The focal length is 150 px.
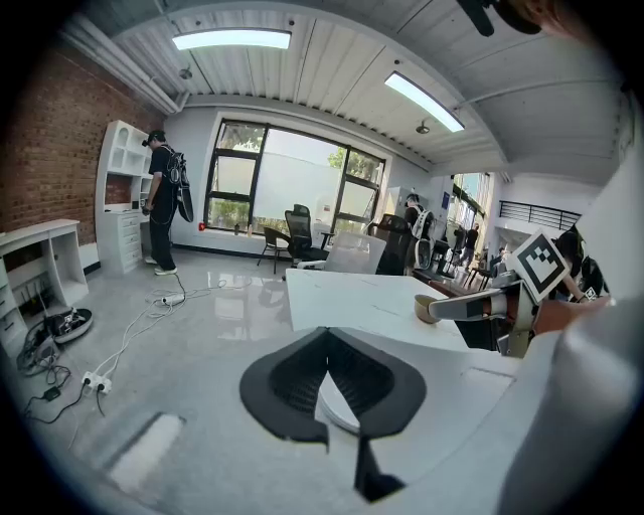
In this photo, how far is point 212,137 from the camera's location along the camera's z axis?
76.12 inches

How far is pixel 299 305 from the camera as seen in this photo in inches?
14.33

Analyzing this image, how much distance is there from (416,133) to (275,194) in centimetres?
290.7

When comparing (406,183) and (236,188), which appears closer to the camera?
(236,188)

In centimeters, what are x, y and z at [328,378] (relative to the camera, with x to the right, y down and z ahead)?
(0.7, 18.4, 18.3)

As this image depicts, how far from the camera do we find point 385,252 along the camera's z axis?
1.54 m

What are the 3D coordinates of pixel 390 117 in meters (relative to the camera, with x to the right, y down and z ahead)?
(1.123, -2.268, 1.926)

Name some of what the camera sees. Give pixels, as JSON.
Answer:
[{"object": "person", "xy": [162, 200]}, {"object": "plate", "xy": [337, 408]}]

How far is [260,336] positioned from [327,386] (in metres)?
1.16

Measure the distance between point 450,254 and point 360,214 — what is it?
302.4 centimetres

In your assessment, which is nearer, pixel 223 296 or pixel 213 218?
pixel 223 296

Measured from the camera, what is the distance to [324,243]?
7.879ft

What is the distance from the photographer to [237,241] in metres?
2.48

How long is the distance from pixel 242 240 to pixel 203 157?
1641 mm

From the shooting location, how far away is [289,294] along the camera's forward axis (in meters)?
0.40

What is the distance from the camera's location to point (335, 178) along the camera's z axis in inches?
115.40

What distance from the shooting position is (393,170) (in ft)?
9.53

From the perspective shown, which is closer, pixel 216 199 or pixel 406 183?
pixel 216 199
